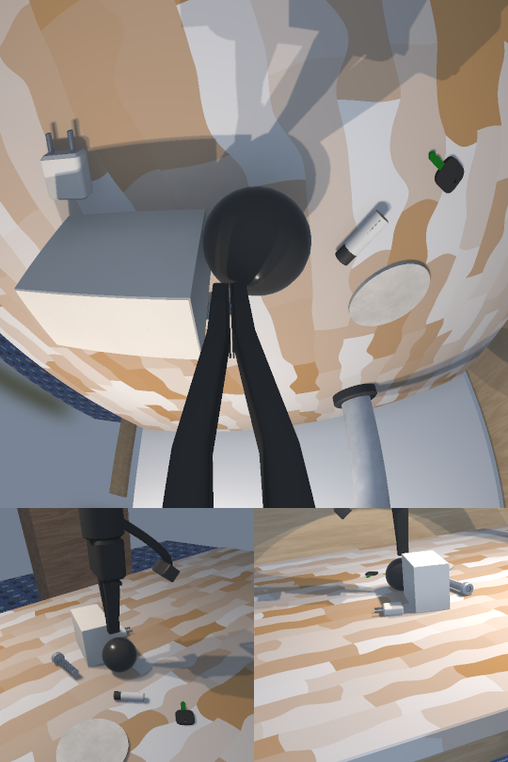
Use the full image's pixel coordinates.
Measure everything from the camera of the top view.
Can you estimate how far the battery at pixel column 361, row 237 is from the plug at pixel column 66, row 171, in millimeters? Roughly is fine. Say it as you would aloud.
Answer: two hundred seventeen millimetres
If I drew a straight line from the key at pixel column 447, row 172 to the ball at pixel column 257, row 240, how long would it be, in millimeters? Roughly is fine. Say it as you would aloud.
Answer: one hundred sixty-nine millimetres
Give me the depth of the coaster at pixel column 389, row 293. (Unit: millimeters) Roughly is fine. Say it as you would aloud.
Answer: two hundred fifty-two millimetres
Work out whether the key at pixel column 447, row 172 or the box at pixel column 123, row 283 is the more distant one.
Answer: the key
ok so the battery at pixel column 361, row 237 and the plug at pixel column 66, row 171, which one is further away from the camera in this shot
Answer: the battery
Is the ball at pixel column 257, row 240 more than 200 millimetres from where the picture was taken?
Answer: no
